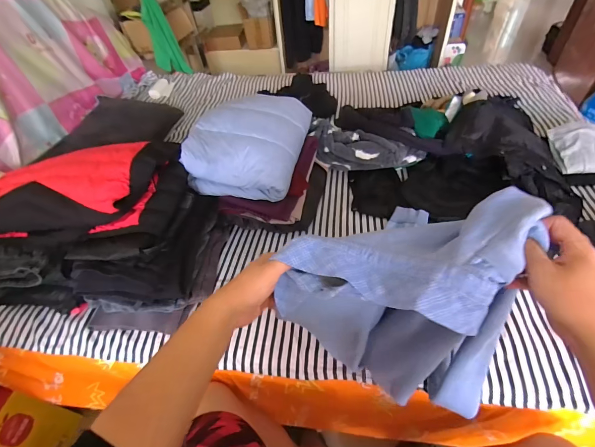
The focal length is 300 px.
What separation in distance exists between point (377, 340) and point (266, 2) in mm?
2248

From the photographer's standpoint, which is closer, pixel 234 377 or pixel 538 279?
pixel 538 279

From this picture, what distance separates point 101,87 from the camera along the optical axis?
4.745 ft

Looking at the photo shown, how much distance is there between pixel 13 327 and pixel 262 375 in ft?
2.008

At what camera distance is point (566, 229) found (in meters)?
0.330

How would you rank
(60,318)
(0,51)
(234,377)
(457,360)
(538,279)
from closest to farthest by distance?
1. (538,279)
2. (457,360)
3. (234,377)
4. (60,318)
5. (0,51)

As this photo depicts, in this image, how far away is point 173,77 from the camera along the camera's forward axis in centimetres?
165.6

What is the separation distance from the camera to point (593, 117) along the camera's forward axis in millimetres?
1663

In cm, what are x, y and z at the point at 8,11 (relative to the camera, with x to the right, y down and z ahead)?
(-99.6, -73.2, 104.3)

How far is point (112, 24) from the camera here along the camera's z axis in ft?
5.135

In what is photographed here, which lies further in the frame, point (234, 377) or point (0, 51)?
point (0, 51)

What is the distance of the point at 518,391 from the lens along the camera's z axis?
0.562 meters

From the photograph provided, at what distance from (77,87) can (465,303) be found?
166.9 centimetres

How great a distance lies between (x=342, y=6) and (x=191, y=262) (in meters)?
1.839

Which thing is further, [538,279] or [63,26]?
[63,26]

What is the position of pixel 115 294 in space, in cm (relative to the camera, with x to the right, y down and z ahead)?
(-38.8, 15.2, 64.5)

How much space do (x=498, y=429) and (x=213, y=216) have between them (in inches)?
31.80

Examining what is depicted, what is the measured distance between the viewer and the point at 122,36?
1582 mm

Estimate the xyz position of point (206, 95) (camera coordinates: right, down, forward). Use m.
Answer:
(-0.464, -0.653, 1.536)

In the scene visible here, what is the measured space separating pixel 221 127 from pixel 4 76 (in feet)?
2.954

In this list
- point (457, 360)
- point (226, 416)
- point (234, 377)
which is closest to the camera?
point (457, 360)

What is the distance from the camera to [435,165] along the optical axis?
1000 mm

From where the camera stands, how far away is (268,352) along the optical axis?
63.9cm
